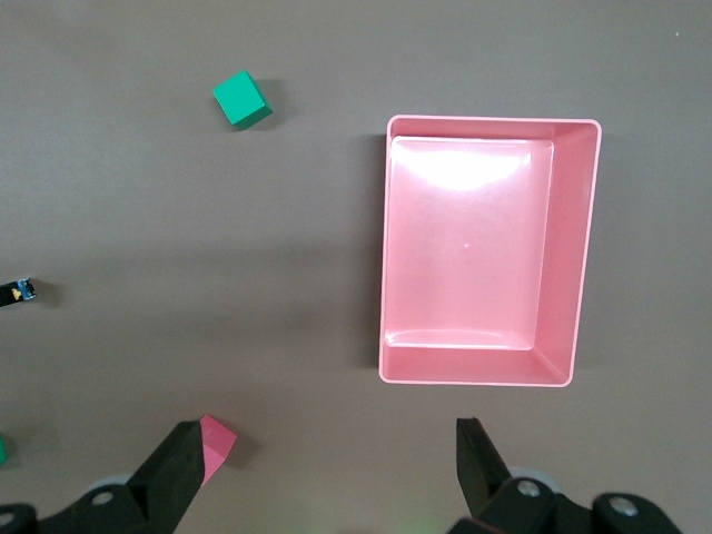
Question: A person stands in front of the camera, facing it. Which of their hands, left or right, is farther from the bin seen at x=579, y=257?
Answer: Right

Question: Which way should the camera pan to bring the green cube seen at x=243, y=98 to the middle of the frame: left or right?
Answer: Left

